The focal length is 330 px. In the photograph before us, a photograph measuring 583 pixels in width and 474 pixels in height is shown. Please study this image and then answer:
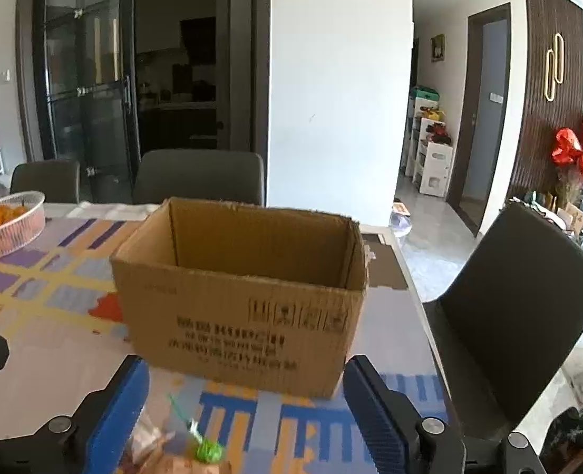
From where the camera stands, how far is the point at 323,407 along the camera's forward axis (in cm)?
30.9

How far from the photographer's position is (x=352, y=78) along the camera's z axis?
4.103ft

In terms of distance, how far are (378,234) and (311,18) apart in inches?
39.92

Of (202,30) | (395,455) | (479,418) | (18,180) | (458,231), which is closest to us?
(395,455)

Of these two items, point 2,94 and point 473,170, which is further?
point 473,170

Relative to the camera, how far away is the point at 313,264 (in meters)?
0.403

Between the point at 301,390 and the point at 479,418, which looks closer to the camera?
the point at 301,390

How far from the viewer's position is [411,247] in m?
2.308

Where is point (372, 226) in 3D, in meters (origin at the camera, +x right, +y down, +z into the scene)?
(0.188, -0.026, 0.734)

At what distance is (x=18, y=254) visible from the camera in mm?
510

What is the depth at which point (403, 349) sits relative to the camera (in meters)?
0.391

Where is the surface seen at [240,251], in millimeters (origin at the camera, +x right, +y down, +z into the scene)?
(-64, 18, 406)

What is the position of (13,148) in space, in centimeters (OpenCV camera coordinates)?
(-176.4, -65.0, 148.5)

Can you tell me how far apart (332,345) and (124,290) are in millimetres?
199

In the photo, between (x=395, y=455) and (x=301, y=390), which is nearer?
(x=395, y=455)

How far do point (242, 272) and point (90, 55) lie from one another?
1.751 metres

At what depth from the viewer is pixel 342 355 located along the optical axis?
277 mm

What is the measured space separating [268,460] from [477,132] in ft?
11.950

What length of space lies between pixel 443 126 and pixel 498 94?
2.703 ft

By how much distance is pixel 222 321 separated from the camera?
0.274m

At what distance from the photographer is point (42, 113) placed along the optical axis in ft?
4.847

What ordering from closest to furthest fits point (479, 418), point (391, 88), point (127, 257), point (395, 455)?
1. point (395, 455)
2. point (127, 257)
3. point (479, 418)
4. point (391, 88)

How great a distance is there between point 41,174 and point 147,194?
0.402 meters
